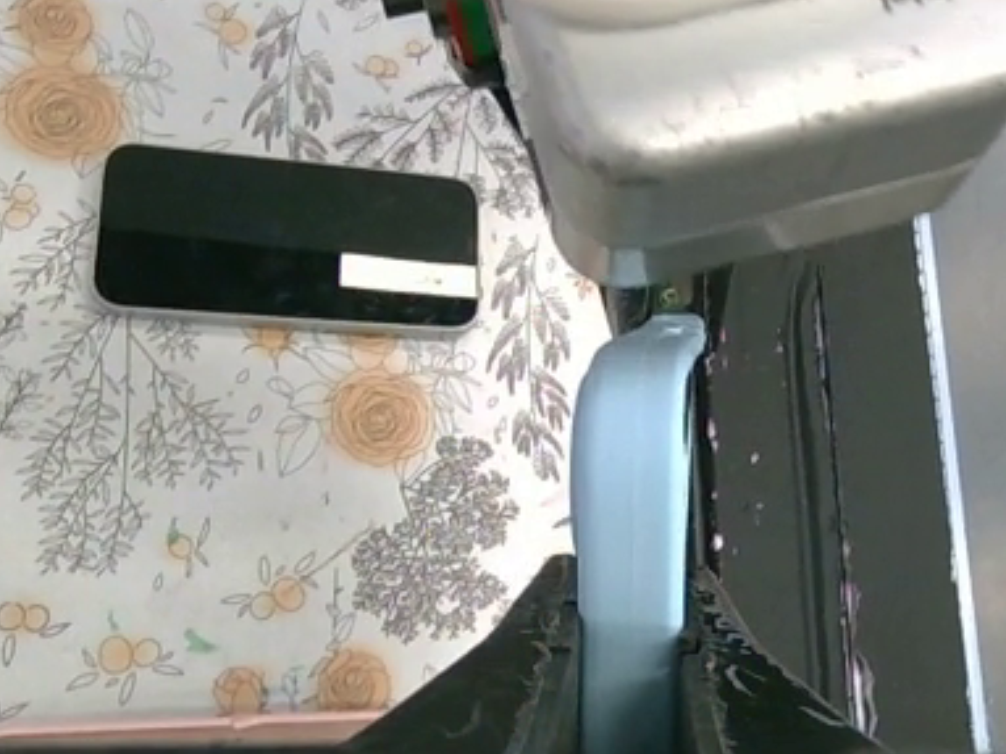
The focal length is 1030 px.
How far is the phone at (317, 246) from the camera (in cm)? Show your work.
Actual size ≈ 14.4 cm
Edges: (101, 224), (477, 263)
Apparent size = √((477 - 101)² + (263 - 224)²) = 378 px
Distance from the camera = focal length × actual size / apparent size = 1030 × 14.4 / 378 = 39.2 cm
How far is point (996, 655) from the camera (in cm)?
47.3
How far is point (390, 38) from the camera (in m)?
0.46
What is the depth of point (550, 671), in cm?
10.0
